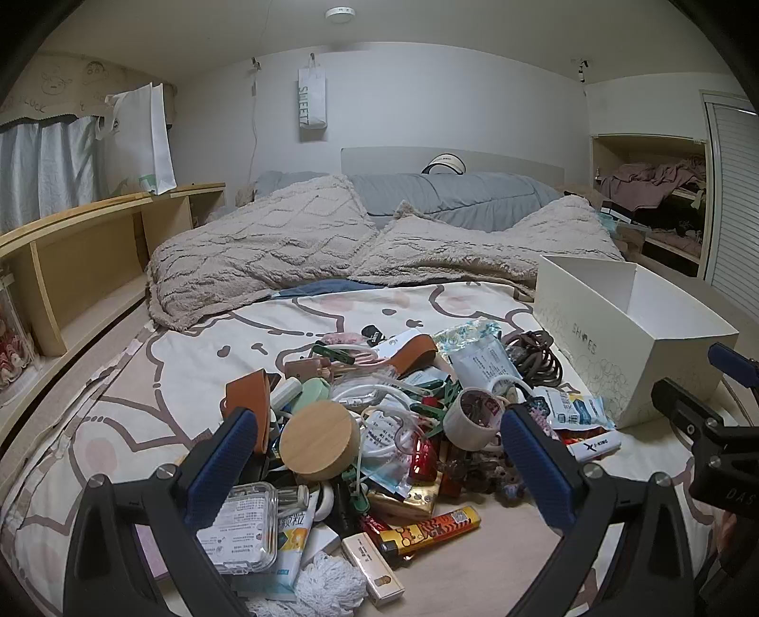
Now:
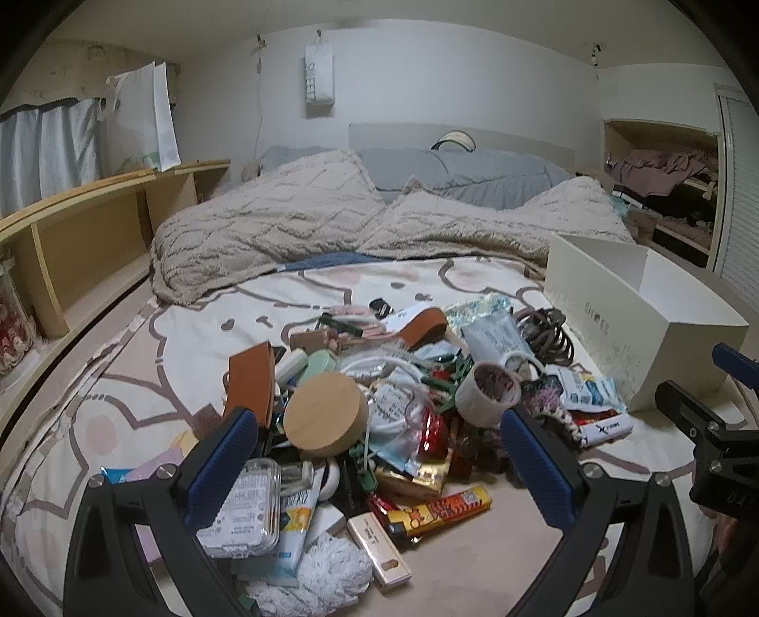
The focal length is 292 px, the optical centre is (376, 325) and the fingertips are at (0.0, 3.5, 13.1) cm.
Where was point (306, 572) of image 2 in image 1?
[303, 588]
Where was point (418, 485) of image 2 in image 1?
[408, 506]
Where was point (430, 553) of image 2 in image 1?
[422, 570]
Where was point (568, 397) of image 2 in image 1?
[555, 417]
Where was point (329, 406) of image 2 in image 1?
[323, 431]
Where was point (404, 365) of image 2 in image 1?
[395, 392]
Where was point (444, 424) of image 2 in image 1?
[433, 448]
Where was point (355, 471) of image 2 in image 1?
[348, 494]
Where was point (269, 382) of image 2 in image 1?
[265, 408]
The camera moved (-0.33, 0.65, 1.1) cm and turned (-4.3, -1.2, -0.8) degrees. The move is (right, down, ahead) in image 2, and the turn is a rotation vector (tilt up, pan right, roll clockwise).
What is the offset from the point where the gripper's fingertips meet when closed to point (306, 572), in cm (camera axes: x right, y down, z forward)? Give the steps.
In image 1: (303, 588)
Lens distortion: too large to triangulate
Depth by eye: about 11.2 cm
Right of the camera: about -3.8 cm
Down from the camera: about 13.3 cm
From the fingertips = (right, down, depth) - fingertips = (-3.8, 13.3, 11.2) - (0.0, 3.5, 13.1) = (-3.8, 9.8, -1.9) cm
Between the fingers? no
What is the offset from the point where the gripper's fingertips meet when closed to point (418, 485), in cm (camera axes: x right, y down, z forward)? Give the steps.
In image 1: (408, 506)
Lens distortion: too large to triangulate
Depth by eye: about 18.3 cm
Right of the camera: about 2.9 cm
Down from the camera: about 11.3 cm
From the fingertips = (right, down, depth) - fingertips = (2.9, 11.3, 18.3) - (0.0, 3.5, 13.1) = (2.9, 7.8, 5.2) cm
Between the fingers? no
